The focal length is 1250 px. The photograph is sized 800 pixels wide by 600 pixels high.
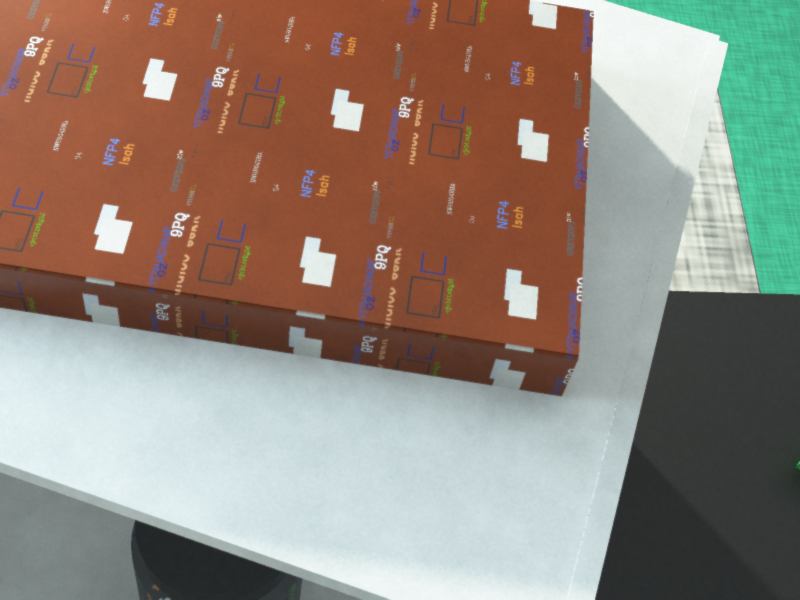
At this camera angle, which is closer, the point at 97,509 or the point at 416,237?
the point at 416,237

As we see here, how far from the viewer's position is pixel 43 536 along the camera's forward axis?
62.4 cm

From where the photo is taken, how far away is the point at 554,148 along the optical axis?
42.1cm

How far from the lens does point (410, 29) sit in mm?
445

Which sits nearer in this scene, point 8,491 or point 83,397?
point 83,397

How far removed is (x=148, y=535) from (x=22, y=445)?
0.120m

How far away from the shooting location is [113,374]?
382mm

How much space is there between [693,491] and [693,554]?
0.037 meters

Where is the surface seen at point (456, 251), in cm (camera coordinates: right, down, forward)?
(1.8, -1.5, 39.3)

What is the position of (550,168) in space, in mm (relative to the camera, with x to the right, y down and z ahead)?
(50, -44, 416)

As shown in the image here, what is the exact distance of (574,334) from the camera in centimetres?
38.0

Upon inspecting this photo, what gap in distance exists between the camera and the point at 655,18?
0.497 meters

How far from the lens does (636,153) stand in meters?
0.456

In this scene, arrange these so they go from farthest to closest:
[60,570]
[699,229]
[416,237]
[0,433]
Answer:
[699,229] > [60,570] > [416,237] > [0,433]

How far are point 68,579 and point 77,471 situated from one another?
0.274 meters

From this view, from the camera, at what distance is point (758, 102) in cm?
190.4

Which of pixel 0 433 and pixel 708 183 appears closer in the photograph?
pixel 0 433

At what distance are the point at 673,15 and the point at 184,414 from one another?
176.0cm

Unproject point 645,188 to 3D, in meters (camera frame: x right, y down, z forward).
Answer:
(0.088, -0.040, 0.447)

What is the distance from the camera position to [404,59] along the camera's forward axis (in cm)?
43.6

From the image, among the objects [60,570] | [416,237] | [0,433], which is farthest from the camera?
[60,570]

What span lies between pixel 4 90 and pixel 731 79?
1.669 meters

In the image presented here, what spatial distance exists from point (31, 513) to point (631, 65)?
1.218ft
